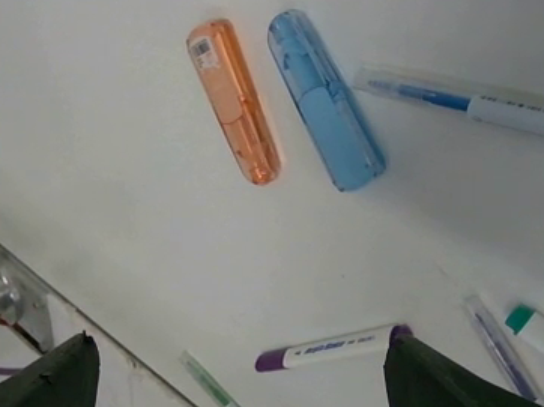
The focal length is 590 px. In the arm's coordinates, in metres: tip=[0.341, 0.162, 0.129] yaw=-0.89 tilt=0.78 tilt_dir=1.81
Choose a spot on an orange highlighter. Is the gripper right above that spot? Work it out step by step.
Orange highlighter: pixel (214, 44)
Going straight down, the gripper lands at: (477, 177)
Gap right in the image ~ -0.135 m
Gap up in the image ~ 0.036 m
Image right, in the arm's axes = (cos(yaw), sin(yaw)) = (cos(-0.89), sin(-0.89)) = (0.629, -0.777)
Image up, in the arm's axes = (-sin(yaw), cos(yaw)) = (0.777, 0.629)
Move = gap right * image right + gap up * image up = -0.135 * (0.629, -0.777) + 0.036 * (0.777, 0.629) = (-0.057, 0.128) m
Goal = tip + move = (0.341, 0.162) + (-0.057, 0.128) = (0.284, 0.290) m
Distance to move = sqrt((-0.057)**2 + 0.128**2) = 0.140 m
Lined up (within 0.02 m)? 0.140 >= 0.02, so no
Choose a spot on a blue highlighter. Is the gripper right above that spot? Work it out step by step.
Blue highlighter: pixel (347, 147)
Going straight down, the gripper lands at: (477, 177)
Gap right in the image ~ -0.054 m
Gap up in the image ~ 0.001 m
Image right, in the arm's axes = (cos(yaw), sin(yaw)) = (cos(-0.89), sin(-0.89)) = (0.629, -0.777)
Image up, in the arm's axes = (-sin(yaw), cos(yaw)) = (0.777, 0.629)
Move = gap right * image right + gap up * image up = -0.054 * (0.629, -0.777) + 0.001 * (0.777, 0.629) = (-0.033, 0.043) m
Goal = tip + move = (0.341, 0.162) + (-0.033, 0.043) = (0.308, 0.205) m
Distance to move = sqrt((-0.033)**2 + 0.043**2) = 0.054 m
Lined up (within 0.02 m)? 0.054 >= 0.02, so no
